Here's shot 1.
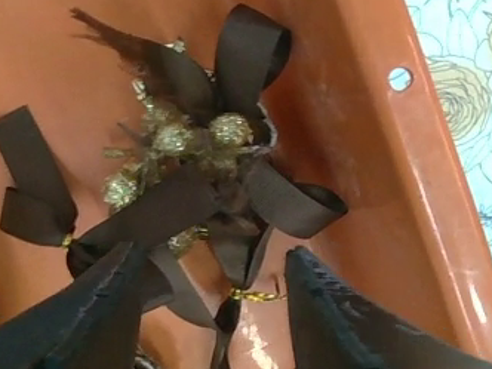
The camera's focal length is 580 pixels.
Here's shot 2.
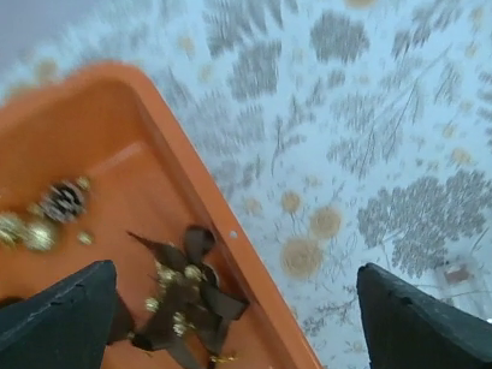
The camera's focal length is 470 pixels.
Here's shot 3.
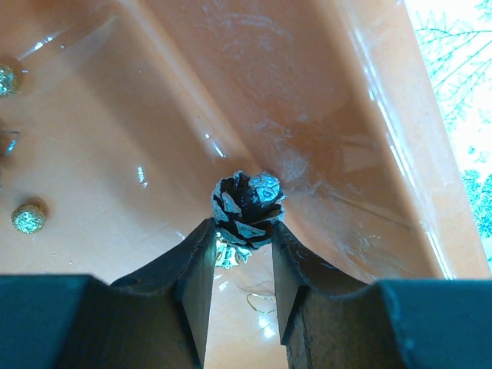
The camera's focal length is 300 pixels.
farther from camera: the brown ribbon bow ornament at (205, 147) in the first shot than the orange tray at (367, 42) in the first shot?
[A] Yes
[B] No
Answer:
[A]
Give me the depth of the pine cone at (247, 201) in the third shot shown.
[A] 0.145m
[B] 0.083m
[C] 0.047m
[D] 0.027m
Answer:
[A]
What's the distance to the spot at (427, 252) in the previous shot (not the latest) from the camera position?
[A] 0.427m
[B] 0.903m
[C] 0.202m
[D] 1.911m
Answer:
[A]
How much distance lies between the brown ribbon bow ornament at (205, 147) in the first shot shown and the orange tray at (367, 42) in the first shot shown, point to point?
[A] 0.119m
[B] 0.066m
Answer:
[B]
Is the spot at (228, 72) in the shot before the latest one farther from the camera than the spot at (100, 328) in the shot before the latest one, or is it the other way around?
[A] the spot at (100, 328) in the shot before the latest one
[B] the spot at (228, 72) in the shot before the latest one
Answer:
[B]
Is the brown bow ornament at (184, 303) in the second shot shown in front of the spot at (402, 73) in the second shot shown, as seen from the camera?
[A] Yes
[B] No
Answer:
[A]
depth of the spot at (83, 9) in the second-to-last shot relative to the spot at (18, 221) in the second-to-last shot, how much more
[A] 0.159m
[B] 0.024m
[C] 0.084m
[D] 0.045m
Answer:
[C]
